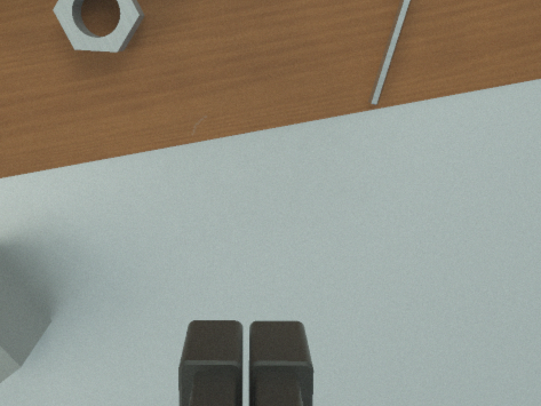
less depth (the surface at (476, 277) vs the nut @ (73, 12)): nut @ (73, 12)
the surface at (280, 120) depth from viewpoint (centimeters): 26
camera range to the surface at (389, 301) (centimeters): 28
the surface at (320, 247) distance from viewpoint (centimeters): 28
depth to the surface at (426, 219) (centimeters): 28
dist the nut @ (73, 12) to the surface at (320, 247) (centimeters): 13
